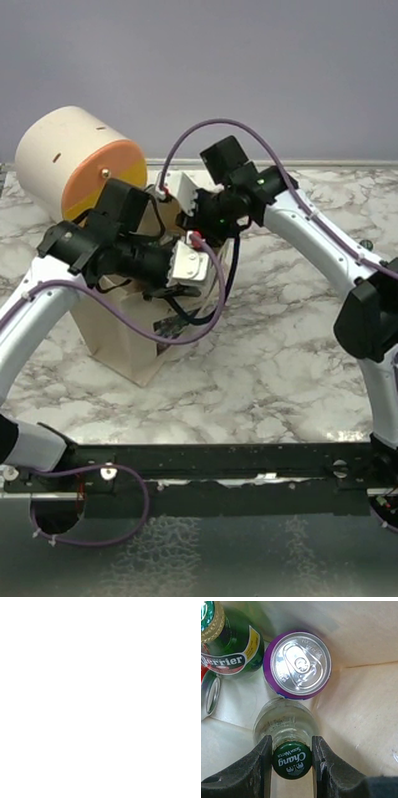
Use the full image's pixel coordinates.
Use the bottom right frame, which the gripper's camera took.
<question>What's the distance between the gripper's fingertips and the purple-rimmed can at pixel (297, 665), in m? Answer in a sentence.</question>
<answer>The purple-rimmed can at pixel (297, 665) lies roughly 0.066 m from the fingertips.</answer>
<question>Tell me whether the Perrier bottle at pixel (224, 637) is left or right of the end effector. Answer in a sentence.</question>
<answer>With the gripper as reference, the Perrier bottle at pixel (224, 637) sits to the left.</answer>
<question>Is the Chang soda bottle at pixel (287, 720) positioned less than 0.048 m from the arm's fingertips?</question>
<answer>yes</answer>
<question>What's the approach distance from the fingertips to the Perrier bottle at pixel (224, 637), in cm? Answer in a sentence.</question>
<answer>Measured along the approach axis, the fingertips are short of the Perrier bottle at pixel (224, 637) by 4.0 cm.</answer>
